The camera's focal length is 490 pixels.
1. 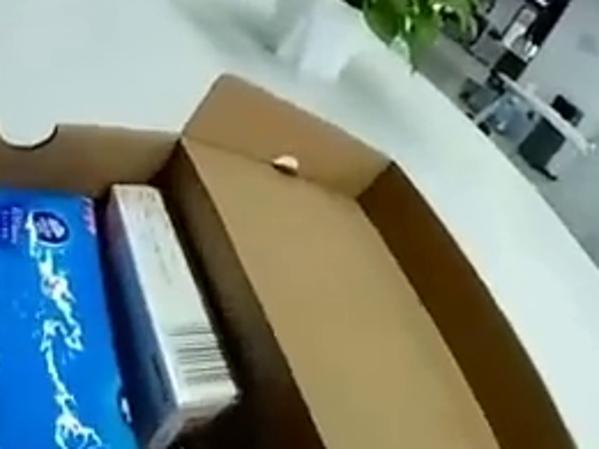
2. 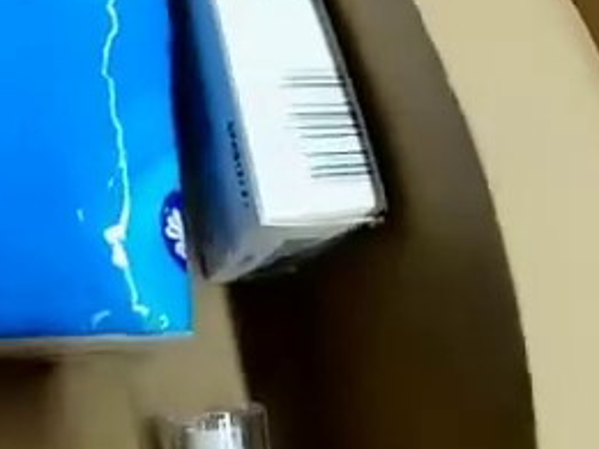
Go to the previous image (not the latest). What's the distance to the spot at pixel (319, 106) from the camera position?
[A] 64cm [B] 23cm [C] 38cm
A
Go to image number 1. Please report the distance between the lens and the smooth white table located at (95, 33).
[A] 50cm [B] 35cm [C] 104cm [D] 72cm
A
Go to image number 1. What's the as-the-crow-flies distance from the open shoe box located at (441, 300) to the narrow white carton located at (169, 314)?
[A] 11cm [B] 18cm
B
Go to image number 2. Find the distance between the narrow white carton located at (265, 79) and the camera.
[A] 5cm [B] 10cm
B
